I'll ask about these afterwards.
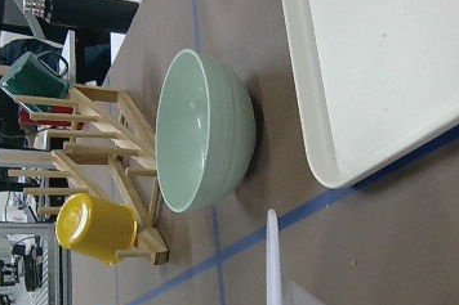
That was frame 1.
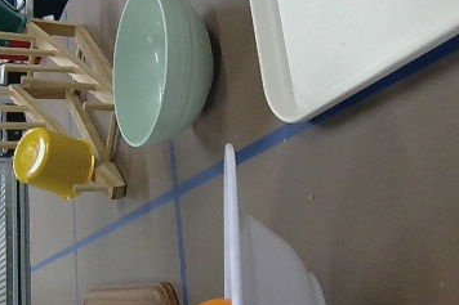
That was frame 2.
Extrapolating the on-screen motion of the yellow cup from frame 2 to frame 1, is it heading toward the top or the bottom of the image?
the bottom
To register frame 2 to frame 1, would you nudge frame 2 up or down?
down
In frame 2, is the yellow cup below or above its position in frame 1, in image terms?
above
